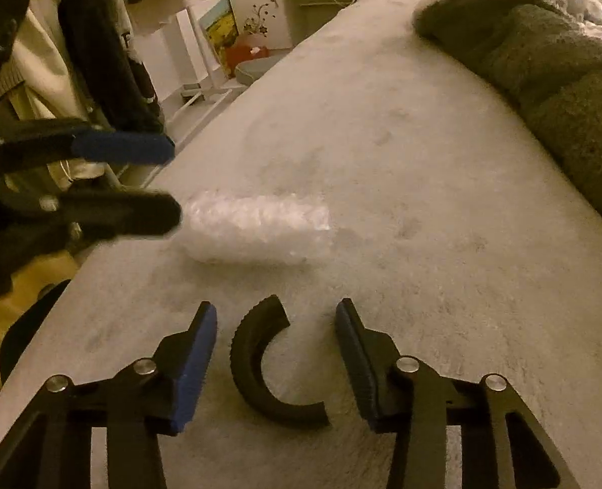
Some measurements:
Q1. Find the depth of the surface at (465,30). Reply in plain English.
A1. 236 mm, roughly.

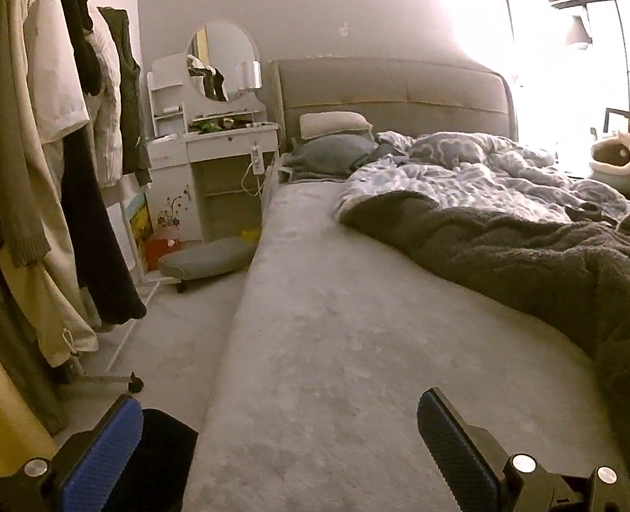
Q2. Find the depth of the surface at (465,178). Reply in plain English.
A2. 1150 mm, roughly.

